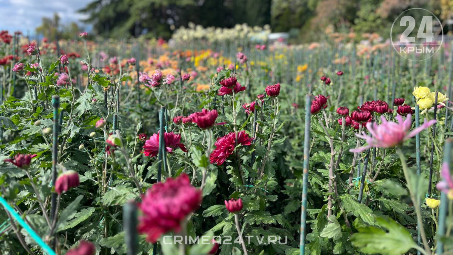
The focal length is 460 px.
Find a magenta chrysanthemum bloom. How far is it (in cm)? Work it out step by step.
Location: (390, 132)
Endpoints: (350, 149), (435, 120)
Apparent span = sqrt((435 - 350)^2 + (149 - 120)^2) = 90 px
Physical span ≈ 13.1 cm
Depth = focal length * physical span / apparent span = 460 * 13.1 / 90 = 67.0 cm
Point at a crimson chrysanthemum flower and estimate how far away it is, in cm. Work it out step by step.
Location: (167, 206)
Endpoints: (142, 232), (189, 184)
Apparent span = sqrt((189 - 142)^2 + (232 - 184)^2) = 67 px
Physical span ≈ 7.9 cm
Depth = focal length * physical span / apparent span = 460 * 7.9 / 67 = 54.2 cm
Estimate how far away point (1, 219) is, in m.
0.821
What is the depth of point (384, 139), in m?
0.670
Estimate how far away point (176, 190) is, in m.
0.548
